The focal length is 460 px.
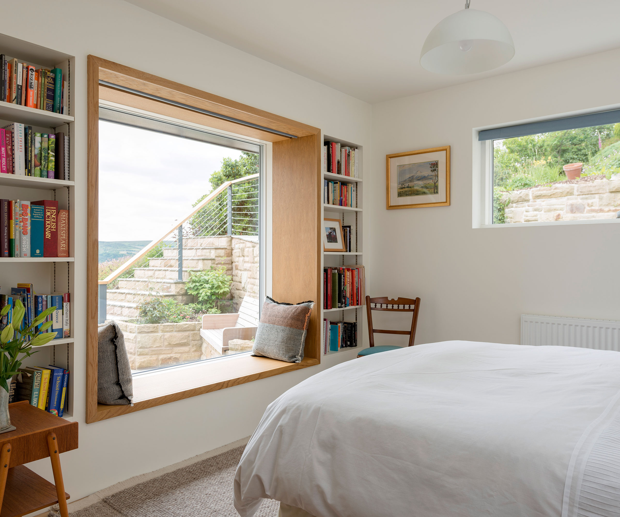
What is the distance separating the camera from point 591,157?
3.24 m

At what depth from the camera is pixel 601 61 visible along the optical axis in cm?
306

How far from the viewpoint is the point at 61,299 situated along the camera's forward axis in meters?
2.14

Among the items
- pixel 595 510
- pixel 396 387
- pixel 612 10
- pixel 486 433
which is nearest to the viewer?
pixel 595 510

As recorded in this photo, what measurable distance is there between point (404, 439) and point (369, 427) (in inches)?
4.8

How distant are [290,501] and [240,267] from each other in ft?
7.72

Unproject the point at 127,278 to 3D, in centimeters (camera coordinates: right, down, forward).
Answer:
(-117, 12, 292)

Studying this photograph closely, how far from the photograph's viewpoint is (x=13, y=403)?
197 cm

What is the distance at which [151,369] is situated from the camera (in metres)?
3.03

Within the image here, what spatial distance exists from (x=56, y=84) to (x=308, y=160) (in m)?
1.85

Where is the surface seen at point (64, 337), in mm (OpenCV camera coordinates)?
(-1155, 373, 2158)

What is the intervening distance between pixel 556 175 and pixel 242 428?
2.86m

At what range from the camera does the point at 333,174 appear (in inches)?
146

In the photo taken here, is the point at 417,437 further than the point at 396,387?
No

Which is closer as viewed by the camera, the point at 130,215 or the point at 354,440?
the point at 354,440

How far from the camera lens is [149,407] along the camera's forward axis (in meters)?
2.46

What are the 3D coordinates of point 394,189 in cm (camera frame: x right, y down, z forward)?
(73, -60, 400)

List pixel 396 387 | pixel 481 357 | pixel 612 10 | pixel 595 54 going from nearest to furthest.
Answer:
pixel 396 387 → pixel 481 357 → pixel 612 10 → pixel 595 54

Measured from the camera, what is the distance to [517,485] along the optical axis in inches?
43.6

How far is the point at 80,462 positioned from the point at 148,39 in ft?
7.24

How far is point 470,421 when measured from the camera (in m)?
1.30

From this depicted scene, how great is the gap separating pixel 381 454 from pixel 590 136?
117 inches

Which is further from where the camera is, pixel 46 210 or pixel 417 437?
pixel 46 210
